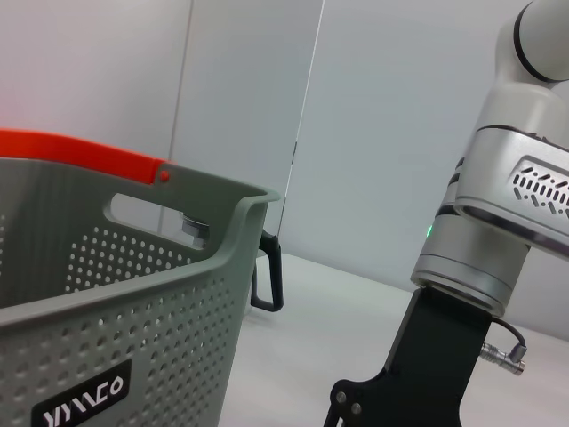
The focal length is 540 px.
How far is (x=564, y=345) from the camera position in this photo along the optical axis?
2.644 feet

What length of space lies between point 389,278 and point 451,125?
0.927 feet

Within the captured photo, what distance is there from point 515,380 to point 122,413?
52.0 cm

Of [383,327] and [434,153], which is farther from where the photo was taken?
[434,153]

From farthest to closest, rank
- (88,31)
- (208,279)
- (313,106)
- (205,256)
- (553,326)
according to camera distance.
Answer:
(313,106) > (553,326) > (88,31) > (205,256) > (208,279)

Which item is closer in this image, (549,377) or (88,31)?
(88,31)

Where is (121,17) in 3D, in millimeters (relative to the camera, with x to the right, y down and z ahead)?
(-161, -205, 559)

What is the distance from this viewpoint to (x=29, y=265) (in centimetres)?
49.0

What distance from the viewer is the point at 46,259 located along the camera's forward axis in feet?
1.615

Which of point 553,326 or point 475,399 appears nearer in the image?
point 475,399

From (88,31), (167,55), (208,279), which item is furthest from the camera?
(167,55)

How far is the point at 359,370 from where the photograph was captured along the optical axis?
1.929 ft

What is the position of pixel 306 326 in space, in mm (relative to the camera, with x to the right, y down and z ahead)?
(35, 139, 683)

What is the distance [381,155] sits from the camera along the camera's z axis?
952 mm

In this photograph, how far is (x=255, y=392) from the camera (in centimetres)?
50.1

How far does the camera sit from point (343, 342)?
2.153 feet

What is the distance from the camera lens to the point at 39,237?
49.0 centimetres

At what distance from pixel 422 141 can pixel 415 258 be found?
0.200 metres

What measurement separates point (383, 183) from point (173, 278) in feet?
2.379

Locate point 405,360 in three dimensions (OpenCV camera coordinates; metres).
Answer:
(0.080, 0.090, 0.342)

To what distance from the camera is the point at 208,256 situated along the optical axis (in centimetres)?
43.5

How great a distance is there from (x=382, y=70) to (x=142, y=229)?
1.994 ft

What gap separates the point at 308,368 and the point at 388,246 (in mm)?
437
